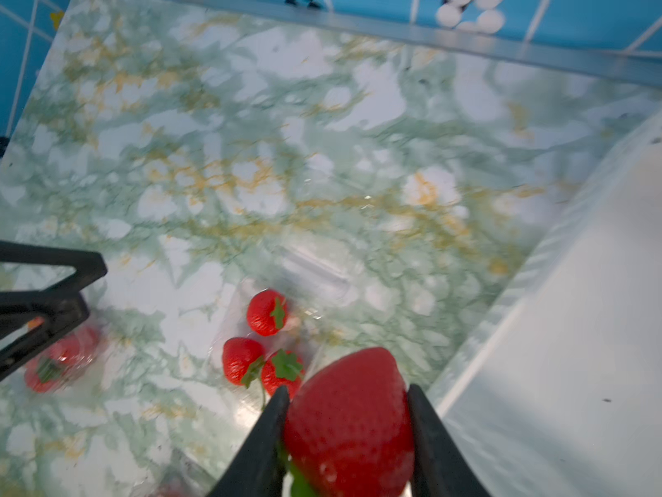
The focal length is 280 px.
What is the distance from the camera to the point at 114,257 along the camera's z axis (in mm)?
345

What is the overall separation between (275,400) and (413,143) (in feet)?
0.814

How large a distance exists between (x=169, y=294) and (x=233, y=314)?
0.279 feet

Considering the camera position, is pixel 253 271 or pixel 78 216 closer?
pixel 253 271

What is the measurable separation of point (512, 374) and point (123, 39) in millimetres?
601

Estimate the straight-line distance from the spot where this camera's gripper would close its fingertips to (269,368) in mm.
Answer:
171

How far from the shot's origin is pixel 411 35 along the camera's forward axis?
289mm

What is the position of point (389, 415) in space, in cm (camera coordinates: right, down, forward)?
(1.6, 4.3, 7.6)

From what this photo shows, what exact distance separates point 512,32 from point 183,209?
1.280 feet

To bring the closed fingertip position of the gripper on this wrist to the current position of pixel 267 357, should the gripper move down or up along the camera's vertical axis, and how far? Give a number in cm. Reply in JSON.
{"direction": "down", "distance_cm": 5.1}

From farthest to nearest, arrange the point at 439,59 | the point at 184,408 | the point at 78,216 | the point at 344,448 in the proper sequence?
the point at 78,216 > the point at 184,408 > the point at 439,59 > the point at 344,448

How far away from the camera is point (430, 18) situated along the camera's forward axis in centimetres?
28.8

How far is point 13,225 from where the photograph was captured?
0.403 meters

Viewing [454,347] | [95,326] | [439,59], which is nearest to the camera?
[454,347]

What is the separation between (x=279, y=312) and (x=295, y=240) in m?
0.069

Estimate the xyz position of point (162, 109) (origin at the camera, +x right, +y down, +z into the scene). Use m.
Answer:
(-0.215, -0.166, 0.355)

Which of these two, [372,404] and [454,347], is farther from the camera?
[454,347]

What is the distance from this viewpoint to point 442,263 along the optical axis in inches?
9.73

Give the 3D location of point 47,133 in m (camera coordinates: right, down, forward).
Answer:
(-0.410, -0.156, 0.410)

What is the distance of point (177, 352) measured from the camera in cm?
30.6

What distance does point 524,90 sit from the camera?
247mm

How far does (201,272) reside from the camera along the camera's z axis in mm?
311

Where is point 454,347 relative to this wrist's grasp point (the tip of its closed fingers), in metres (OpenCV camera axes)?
(0.104, 0.030, 0.141)

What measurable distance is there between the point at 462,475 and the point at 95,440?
0.417 m

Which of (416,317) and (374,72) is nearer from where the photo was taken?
(416,317)

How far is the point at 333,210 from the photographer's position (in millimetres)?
279

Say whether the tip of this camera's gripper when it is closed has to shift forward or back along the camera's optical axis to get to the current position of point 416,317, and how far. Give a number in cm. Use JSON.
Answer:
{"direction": "forward", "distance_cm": 15.1}
